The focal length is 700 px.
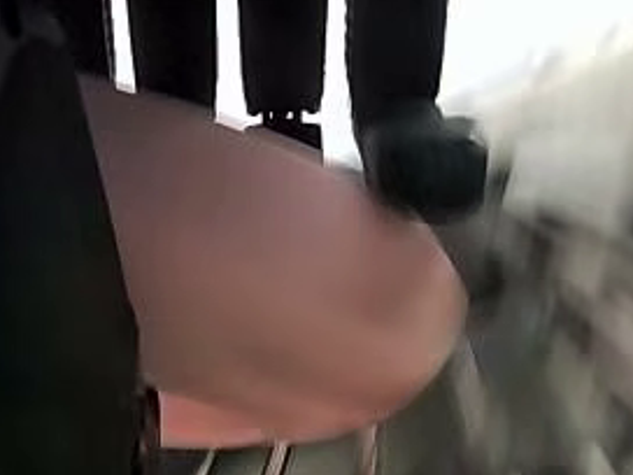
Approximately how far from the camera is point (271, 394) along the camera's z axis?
0.10 m

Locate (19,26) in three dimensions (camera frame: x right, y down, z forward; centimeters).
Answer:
(-2.3, -1.7, 5.2)

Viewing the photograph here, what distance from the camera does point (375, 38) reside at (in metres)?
0.11

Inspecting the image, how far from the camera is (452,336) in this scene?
0.362 feet

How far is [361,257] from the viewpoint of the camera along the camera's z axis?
99 mm

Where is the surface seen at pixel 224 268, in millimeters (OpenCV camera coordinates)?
(-12, 4, 89)

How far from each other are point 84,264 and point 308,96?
0.08 metres

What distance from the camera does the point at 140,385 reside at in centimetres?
8.0

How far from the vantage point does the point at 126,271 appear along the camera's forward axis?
0.271 ft

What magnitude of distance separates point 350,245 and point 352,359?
1.6 centimetres

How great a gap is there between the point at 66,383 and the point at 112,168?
3.1 centimetres

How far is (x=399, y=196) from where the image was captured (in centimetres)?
10.6

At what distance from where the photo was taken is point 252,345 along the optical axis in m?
0.09

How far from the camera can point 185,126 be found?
9.2 centimetres

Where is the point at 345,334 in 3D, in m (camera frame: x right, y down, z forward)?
(0.004, 0.013, 0.098)

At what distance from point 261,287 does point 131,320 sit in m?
0.02

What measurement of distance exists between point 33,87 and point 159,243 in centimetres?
3.3
